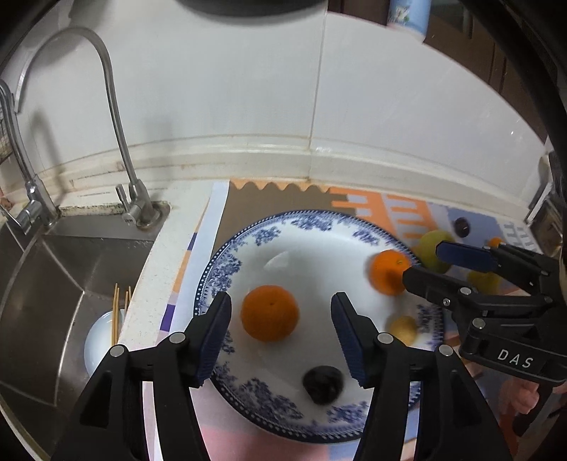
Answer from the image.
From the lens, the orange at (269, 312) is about 13 cm away.
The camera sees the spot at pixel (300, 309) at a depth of 17 cm.
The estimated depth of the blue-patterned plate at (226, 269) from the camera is 18 cm.
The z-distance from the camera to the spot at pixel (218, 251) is 19 cm.
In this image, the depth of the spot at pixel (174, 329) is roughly 15 cm.
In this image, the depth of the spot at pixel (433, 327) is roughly 15 cm.
